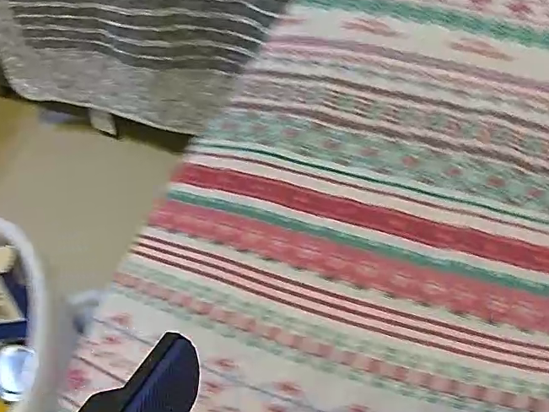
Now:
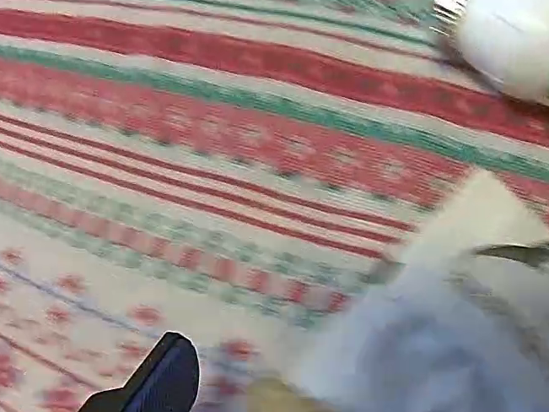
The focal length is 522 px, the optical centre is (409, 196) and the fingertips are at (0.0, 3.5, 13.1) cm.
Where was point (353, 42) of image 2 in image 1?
out of view
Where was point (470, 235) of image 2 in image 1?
out of view
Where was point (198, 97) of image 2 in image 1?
[511, 287]
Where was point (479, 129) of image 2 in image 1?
out of view
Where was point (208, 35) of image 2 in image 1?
[505, 238]
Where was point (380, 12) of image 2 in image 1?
out of view
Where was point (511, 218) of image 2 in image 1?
out of view
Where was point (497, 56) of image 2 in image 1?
out of view
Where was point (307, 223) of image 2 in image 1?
out of view
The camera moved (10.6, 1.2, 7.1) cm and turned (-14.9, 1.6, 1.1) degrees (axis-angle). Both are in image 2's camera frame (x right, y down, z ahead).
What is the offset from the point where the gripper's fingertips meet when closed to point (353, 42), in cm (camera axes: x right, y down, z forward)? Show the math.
In image 1: out of view, so can't triangulate
Estimated depth ≈ 16.4 cm
Right of the camera ≈ -1.8 cm
Down from the camera ≈ -5.0 cm
Offset = (right, down, depth) - fingertips = (-1.8, -5.0, 16.4) - (0.0, 3.5, 13.1) = (-1.8, -8.5, 3.3) cm
Between the fingers? no
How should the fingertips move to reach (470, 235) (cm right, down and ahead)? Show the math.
In image 1: out of view, so can't triangulate
Estimated depth ≈ 14.1 cm
Right of the camera = (x - centre x) * depth / focal length = (470 - 409) * 14.1 / 522 = 1.6 cm
Down from the camera = (y - centre y) * depth / focal length = (235 - 196) * 14.1 / 522 = 1.1 cm
Offset = (right, down, depth) - fingertips = (1.6, 1.1, 14.1) - (0.0, 3.5, 13.1) = (1.6, -2.4, 1.0) cm
Between the fingers? no
